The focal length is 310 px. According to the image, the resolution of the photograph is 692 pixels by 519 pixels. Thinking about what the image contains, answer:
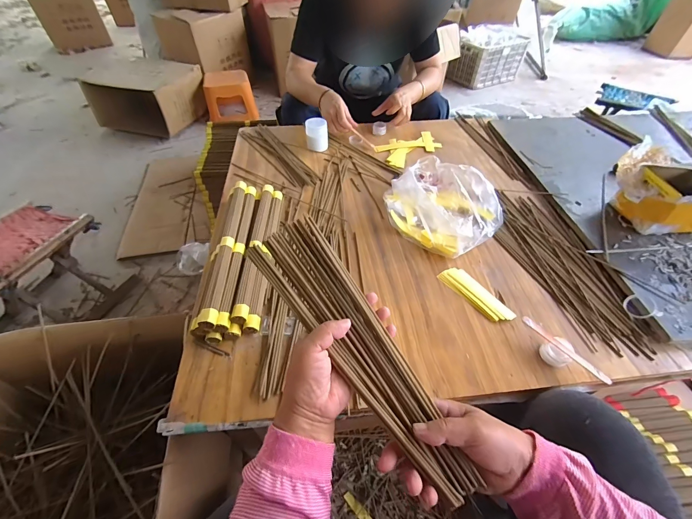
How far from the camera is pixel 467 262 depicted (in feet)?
1.831

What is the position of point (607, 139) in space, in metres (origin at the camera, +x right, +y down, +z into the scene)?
(0.682, -0.314, 0.796)

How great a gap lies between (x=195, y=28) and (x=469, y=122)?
1612 mm

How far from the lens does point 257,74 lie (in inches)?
84.20

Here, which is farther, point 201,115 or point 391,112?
point 201,115

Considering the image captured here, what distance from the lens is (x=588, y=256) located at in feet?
1.813

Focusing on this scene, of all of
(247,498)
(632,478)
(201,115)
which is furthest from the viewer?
(201,115)

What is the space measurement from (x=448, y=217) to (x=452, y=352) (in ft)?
0.680

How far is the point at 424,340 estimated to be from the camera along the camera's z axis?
0.460 metres

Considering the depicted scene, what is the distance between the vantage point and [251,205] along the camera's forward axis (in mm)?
601

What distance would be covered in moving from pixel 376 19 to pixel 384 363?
0.995 m

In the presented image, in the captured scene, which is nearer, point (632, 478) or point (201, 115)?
point (632, 478)

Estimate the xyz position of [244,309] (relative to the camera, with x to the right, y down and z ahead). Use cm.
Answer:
(-14.9, 7.3, 44.6)

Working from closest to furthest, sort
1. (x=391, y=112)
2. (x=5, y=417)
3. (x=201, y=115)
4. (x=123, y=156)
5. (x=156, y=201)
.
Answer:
(x=5, y=417), (x=391, y=112), (x=156, y=201), (x=123, y=156), (x=201, y=115)

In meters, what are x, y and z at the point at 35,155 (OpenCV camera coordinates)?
(-1.462, -0.489, 1.438)

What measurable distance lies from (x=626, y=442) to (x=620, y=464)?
0.025m

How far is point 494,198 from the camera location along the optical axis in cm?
59.8

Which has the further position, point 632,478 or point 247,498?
point 632,478

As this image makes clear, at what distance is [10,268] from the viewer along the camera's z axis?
737mm

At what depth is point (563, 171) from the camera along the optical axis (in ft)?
2.367

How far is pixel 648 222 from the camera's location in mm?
561

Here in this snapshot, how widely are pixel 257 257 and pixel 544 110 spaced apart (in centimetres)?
219.9

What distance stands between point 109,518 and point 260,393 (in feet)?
0.948
